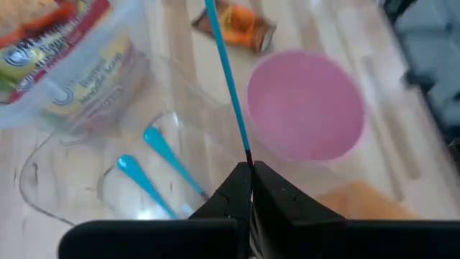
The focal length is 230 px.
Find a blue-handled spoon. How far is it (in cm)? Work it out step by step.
Position in the image: (128, 165)
Endpoints: (120, 157), (169, 205)
Apparent size = √((169 − 120)² + (205 − 157)²) = 69 px
True size ≈ 8.7 cm
Depth = focal length × true size / apparent size = 230 × 8.7 / 69 = 29.0 cm
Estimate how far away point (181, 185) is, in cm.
29.5
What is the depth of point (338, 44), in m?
0.408
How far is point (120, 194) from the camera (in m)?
0.283
